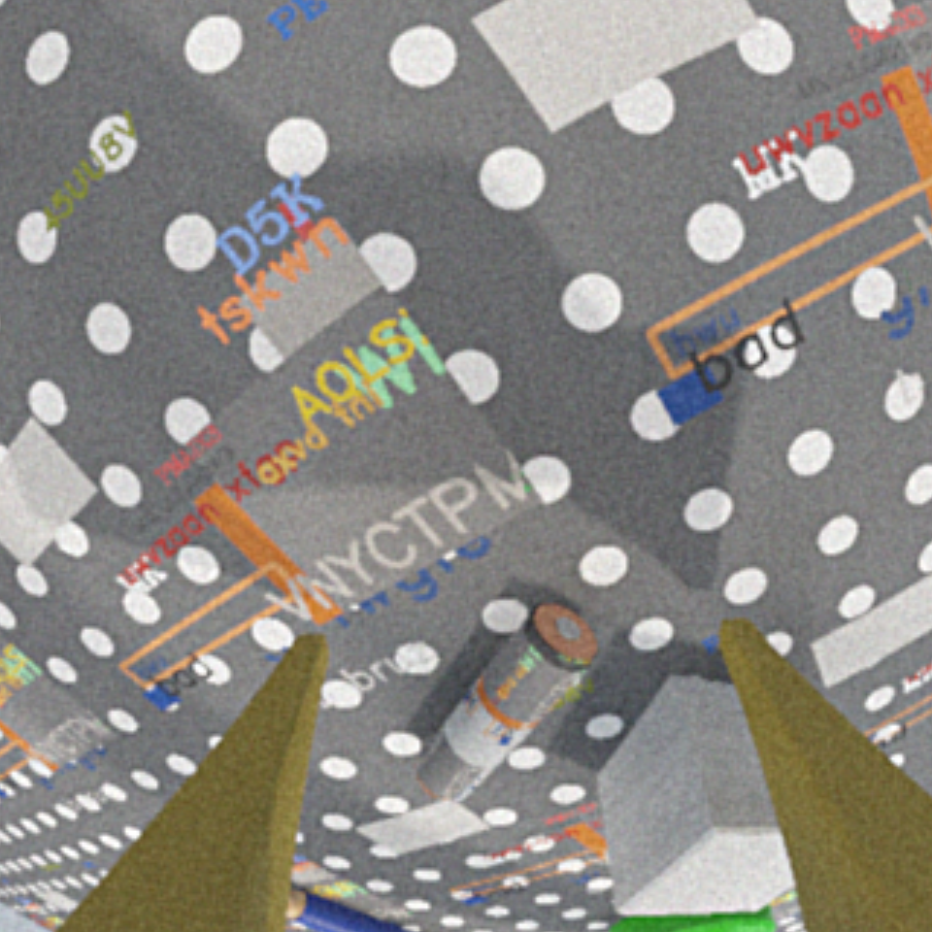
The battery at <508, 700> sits 1.7 centimetres from the gripper's fingertips.
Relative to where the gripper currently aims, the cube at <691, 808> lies 3.8 centimetres right and 3.2 centimetres down.
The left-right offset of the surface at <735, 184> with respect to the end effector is 3.6 centimetres right.
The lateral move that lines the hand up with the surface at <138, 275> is 7.6 centimetres left.
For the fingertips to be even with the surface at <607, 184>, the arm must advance 1.1 centimetres.
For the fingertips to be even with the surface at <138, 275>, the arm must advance 1.3 centimetres.
